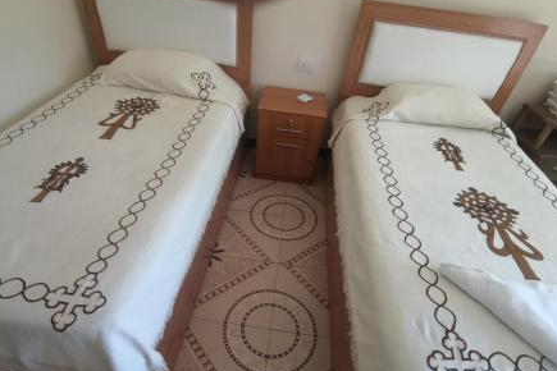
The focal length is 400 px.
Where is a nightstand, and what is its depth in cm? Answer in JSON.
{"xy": [288, 134], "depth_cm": 227.9}
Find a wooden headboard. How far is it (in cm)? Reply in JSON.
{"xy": [438, 51], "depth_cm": 213.6}
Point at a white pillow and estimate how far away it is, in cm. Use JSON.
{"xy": [176, 77], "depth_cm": 207.3}
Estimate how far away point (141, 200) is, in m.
1.488
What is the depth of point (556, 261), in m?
1.469
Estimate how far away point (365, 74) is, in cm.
225.2
